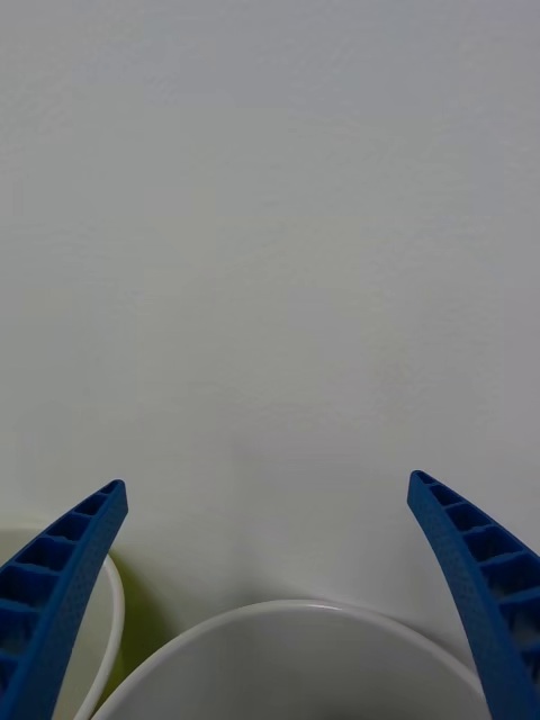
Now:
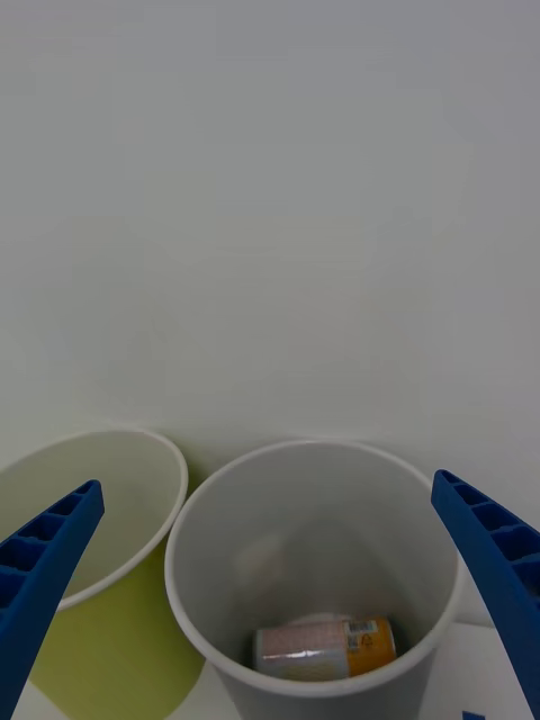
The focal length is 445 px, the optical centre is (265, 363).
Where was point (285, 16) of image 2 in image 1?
out of view
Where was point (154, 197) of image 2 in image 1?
[122, 206]
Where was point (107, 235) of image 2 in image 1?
[53, 259]
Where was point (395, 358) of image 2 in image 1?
[491, 512]
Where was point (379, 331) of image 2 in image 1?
[469, 464]
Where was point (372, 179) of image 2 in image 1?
[494, 200]
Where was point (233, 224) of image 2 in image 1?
[238, 258]
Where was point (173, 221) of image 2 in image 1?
[147, 245]
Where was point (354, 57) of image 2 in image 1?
out of view
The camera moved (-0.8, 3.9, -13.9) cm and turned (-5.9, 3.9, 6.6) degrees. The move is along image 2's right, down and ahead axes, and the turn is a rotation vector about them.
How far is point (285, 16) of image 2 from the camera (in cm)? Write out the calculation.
Match in image 1: out of view, so can't triangulate
Estimated depth: about 27.2 cm
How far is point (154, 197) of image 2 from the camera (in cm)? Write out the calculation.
Match in image 1: (122, 206)
Lens distortion: small
With the camera's turn undone = (122, 206) rotated by (5.9, -3.9, -6.6) degrees = (60, 168)
Shift in x = 60 - 154 = -94 px
Pixels from centre = 60 - 265 = -205 px
Depth = (focal length * move right - pixels from centre * move ahead) / shift = (445 * (-0.8) - (-205) * (-13.9)) / (-94) = (-356 - 2849.5) / (-94) = -3205.5 / (-94) = 34.1 cm
